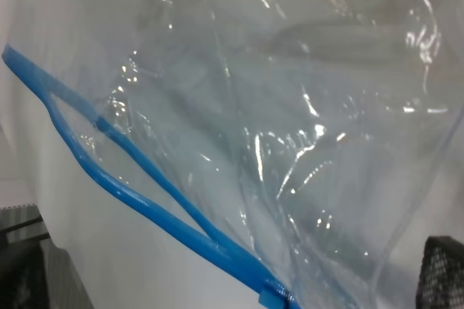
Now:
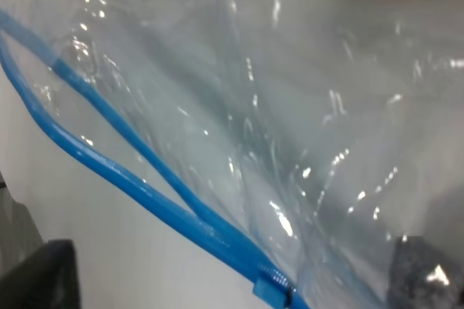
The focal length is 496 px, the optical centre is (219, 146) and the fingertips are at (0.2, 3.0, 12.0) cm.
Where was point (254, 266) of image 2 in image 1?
[259, 279]
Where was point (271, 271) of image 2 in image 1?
[273, 283]
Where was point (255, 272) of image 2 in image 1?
[260, 284]
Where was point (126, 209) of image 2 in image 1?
[159, 247]
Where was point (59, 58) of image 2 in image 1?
[100, 115]
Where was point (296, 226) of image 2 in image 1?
[285, 239]
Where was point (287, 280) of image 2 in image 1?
[285, 289]
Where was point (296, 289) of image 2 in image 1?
[292, 295]
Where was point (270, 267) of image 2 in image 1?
[272, 280]
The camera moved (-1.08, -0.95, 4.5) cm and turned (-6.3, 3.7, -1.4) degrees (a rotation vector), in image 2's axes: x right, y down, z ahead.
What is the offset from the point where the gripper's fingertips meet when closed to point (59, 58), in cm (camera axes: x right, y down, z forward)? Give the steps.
Same point in image 1: (100, 115)
Lens distortion: small
Corrected for the turn = (100, 115) rotated by (6.3, -3.7, 1.4) degrees = (65, 55)
Parallax in x = 65 - 59 = 6 px, too small to triangulate
Estimated depth ≈ 32.4 cm
Right of the camera = (x - centre x) * depth / focal length = (59 - 219) * 32.4 / 496 = -10.5 cm
Down from the camera = (y - centre y) * depth / focal length = (58 - 146) * 32.4 / 496 = -5.7 cm
From the fingertips = (right, down, depth) - fingertips = (-10.5, -5.7, 32.4) - (0.2, 3.0, 12.0) = (-10.7, -8.7, 20.4) cm
If I closed now, would that point be between the fingertips? no
